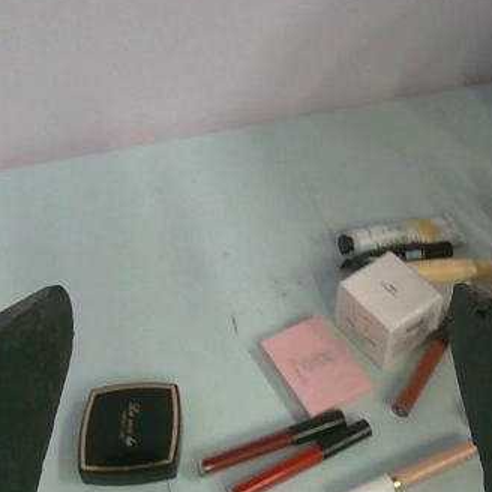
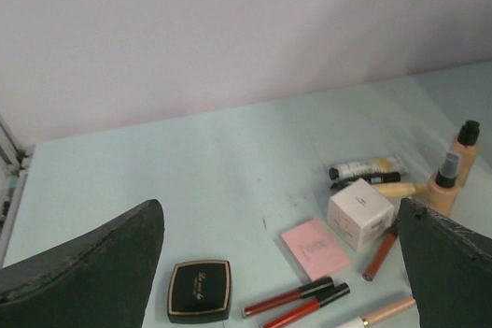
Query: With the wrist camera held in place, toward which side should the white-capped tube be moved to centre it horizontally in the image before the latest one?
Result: Left
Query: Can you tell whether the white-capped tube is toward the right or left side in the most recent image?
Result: Right
